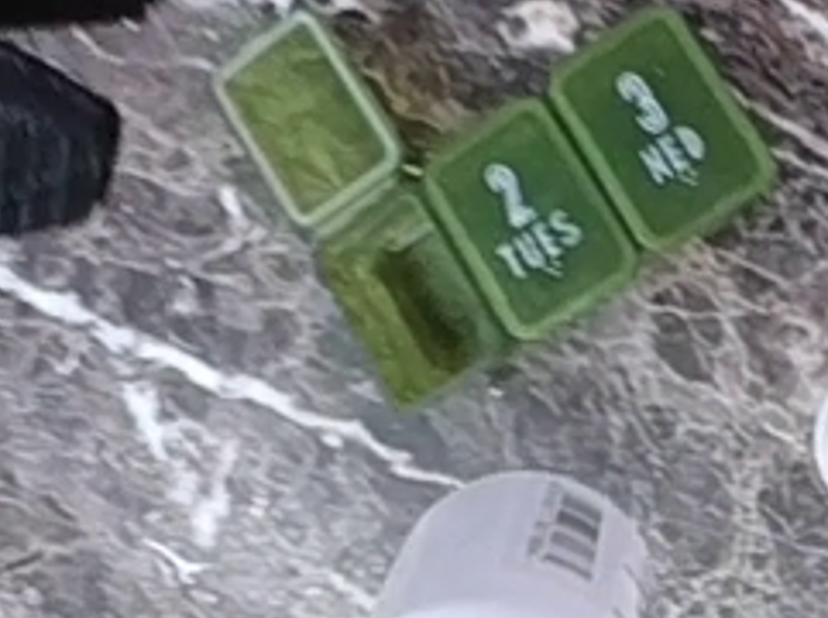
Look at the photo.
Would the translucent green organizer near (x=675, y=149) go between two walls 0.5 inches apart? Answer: Nope
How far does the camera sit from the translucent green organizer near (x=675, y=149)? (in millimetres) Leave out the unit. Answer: 207
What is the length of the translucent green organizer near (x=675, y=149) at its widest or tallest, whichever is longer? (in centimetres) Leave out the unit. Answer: 4.0
